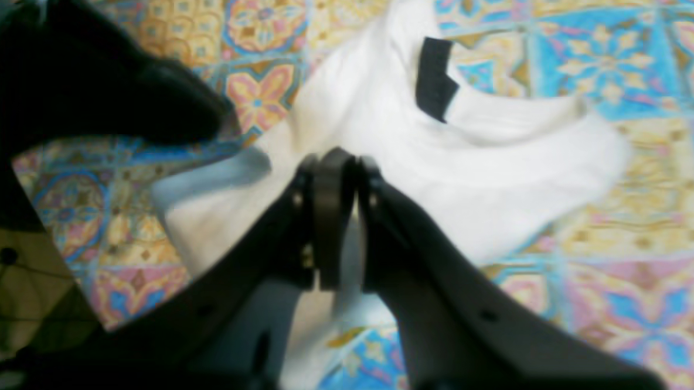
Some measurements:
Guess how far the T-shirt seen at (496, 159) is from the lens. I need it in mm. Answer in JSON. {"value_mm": 220}
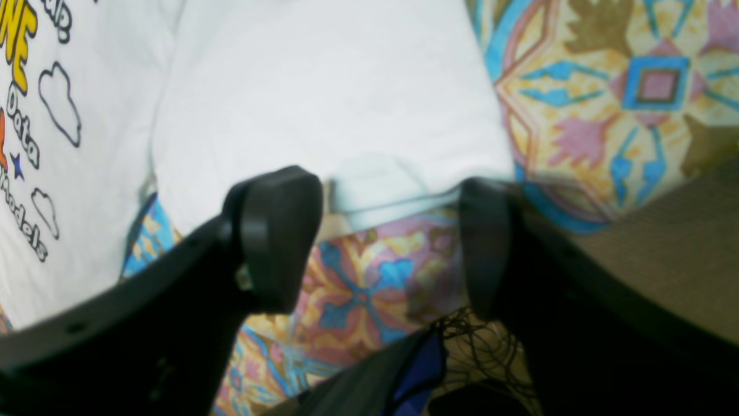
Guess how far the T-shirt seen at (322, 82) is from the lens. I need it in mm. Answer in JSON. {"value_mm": 136}
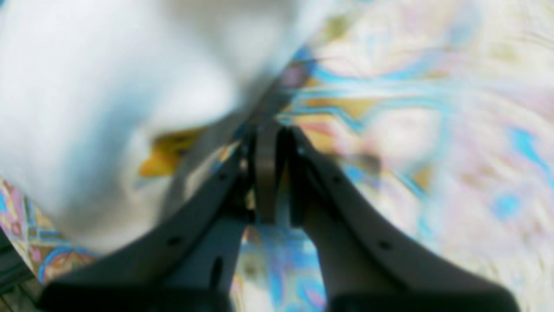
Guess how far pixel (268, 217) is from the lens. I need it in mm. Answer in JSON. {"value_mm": 101}
